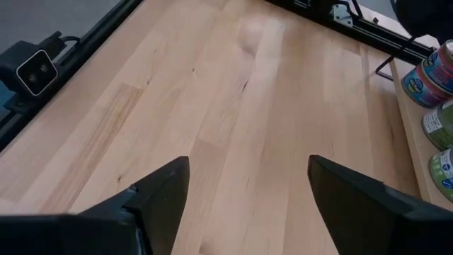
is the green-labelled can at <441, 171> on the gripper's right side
Yes.
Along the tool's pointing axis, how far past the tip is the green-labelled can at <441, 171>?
17.9 cm.
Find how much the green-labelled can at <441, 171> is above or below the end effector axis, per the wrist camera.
11.0 cm down.
